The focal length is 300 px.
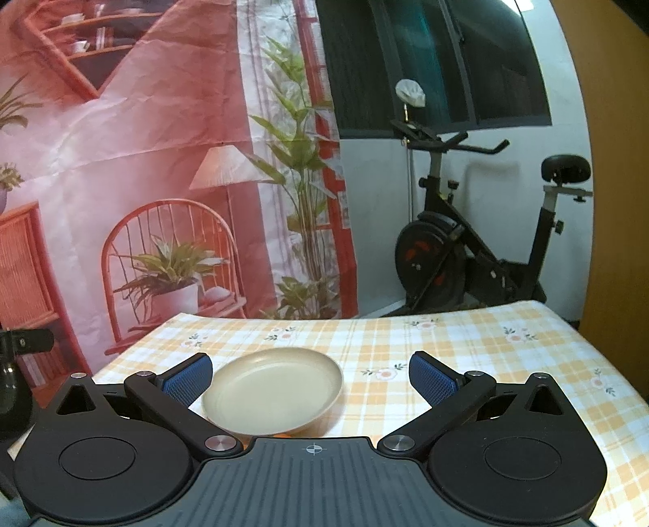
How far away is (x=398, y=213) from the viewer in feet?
5.529

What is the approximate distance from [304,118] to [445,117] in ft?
3.580

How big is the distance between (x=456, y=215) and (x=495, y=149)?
388 millimetres

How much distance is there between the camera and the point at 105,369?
1.678 ft

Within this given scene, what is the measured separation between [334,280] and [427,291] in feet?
1.956

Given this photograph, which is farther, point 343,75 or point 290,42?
point 343,75

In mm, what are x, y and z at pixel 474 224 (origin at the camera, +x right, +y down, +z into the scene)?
(860, -311, 1402)

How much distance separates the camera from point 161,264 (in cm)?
75.4

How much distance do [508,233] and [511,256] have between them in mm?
116

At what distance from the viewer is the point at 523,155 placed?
1033mm

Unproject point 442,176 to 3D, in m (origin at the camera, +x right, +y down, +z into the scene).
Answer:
(0.668, -0.544, 1.368)

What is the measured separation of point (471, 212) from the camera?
4.612ft

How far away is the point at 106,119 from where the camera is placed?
1.863ft

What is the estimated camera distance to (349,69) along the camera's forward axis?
59.23 inches

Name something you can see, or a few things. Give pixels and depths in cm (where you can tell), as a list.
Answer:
- tabletop [467,365]
- exercise bike [467,251]: 125.9 cm

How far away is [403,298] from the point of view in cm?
179.6

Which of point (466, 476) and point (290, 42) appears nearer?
point (466, 476)

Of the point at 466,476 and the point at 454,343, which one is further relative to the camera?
the point at 454,343
